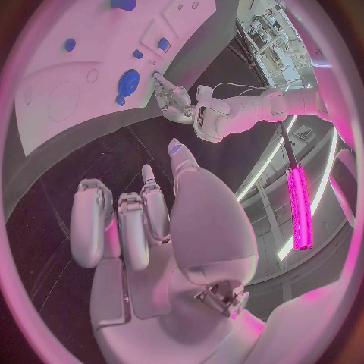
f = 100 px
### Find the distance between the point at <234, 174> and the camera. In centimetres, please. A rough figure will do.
121 cm

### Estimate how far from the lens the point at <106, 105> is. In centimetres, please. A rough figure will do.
19 cm

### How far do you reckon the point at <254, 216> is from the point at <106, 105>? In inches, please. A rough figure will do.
128 in

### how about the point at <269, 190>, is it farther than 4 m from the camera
No

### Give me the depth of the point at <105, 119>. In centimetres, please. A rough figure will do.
23 cm

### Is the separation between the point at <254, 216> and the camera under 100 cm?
No

